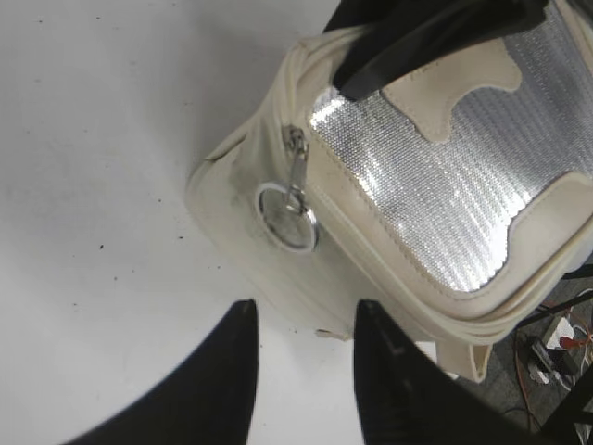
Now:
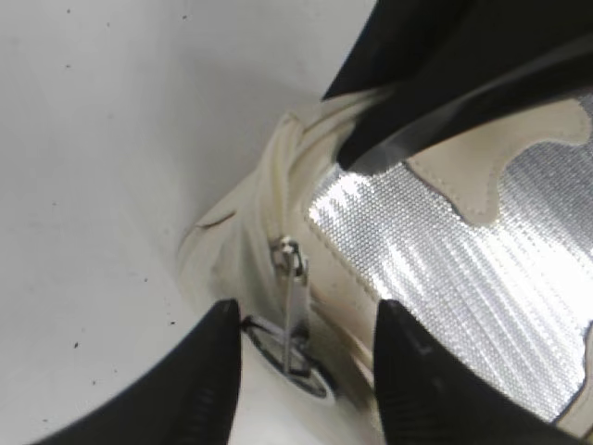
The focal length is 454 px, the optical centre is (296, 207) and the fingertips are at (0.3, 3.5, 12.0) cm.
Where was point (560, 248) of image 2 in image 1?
[493, 164]
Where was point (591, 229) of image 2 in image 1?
[517, 152]
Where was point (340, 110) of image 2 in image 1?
[335, 40]
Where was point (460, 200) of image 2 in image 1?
[421, 123]
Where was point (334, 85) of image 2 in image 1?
[331, 25]
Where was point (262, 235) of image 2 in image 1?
[278, 122]
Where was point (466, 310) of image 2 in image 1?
[422, 202]
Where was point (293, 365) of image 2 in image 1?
[290, 207]
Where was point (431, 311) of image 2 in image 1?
[397, 200]
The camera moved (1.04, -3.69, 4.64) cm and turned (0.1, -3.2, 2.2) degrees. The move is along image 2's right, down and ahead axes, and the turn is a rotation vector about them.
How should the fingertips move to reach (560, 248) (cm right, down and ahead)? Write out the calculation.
Match in image 1: (493, 164)
Lens distortion: small
Without the rotation = (493, 164) rotated by (-0.1, 3.2, -2.2) degrees = (522, 155)
Shift in y = 155 - 248 = -93 px
Pixels from centre = 155 - 207 = -52 px
Depth = (focal length * move down - pixels from centre * move ahead) / shift = (454 * (-3.69) - (-52) * 4.64) / (-93) = (-1675.26 - (-241.28)) / (-93) = -1433.98 / (-93) = 15.4 cm
Right of the camera = (x - centre x) * depth / focal length = (560 - 296) * 15.4 / 454 = 9.0 cm
Down from the camera = (y - centre y) * depth / focal length = (248 - 207) * 15.4 / 454 = 1.4 cm
From the fingertips = (right, down, depth) - fingertips = (9.0, 1.4, 15.4) - (0.3, 3.5, 12.0) = (8.7, -2.1, 3.4) cm
Would the fingertips close on that exact spot? no
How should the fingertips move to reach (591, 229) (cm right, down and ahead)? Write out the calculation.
Match in image 1: (517, 152)
Lens distortion: small
Without the rotation = (517, 152) rotated by (-0.1, 3.2, -2.2) degrees = (547, 142)
Shift in y = 142 - 229 = -87 px
Pixels from centre = 142 - 207 = -65 px
Depth = (focal length * move down - pixels from centre * move ahead) / shift = (454 * (-3.69) - (-65) * 4.64) / (-87) = (-1675.26 - (-301.6)) / (-87) = -1373.66 / (-87) = 15.8 cm
Right of the camera = (x - centre x) * depth / focal length = (591 - 296) * 15.8 / 454 = 10.3 cm
Down from the camera = (y - centre y) * depth / focal length = (229 - 207) * 15.8 / 454 = 0.8 cm
From the fingertips = (right, down, depth) - fingertips = (10.3, 0.8, 15.8) - (0.3, 3.5, 12.0) = (10.0, -2.7, 3.8) cm
Would the fingertips close on that exact spot? no
